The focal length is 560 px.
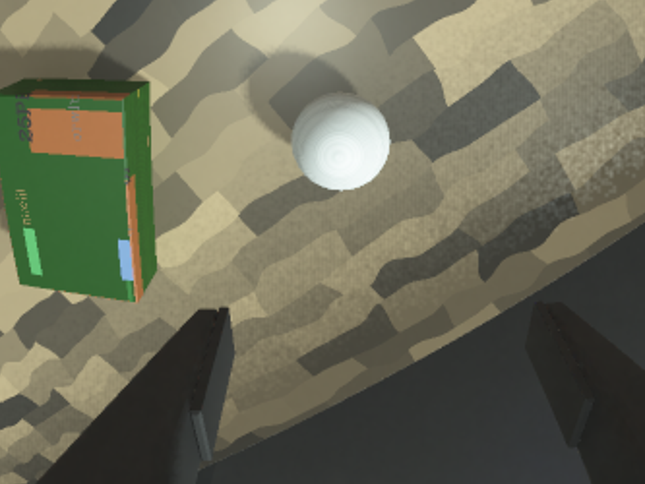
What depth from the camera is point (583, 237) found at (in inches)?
10.20

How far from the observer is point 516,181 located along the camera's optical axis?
248 mm

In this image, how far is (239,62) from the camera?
0.231m

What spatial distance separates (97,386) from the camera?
0.329 metres

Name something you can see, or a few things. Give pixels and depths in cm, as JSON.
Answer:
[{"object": "box", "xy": [78, 184], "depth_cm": 22.7}, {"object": "ball", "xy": [339, 140], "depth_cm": 20.5}]

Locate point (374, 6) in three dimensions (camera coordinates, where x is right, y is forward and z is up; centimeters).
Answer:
(2.1, 21.6, 9.7)

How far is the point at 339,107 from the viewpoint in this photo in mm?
207

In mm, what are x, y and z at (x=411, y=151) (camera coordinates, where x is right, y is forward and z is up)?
(40, 245, 40)

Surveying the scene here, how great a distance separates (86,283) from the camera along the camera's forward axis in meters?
0.252

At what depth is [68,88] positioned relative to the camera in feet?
0.725

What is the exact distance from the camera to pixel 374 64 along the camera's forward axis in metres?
0.228
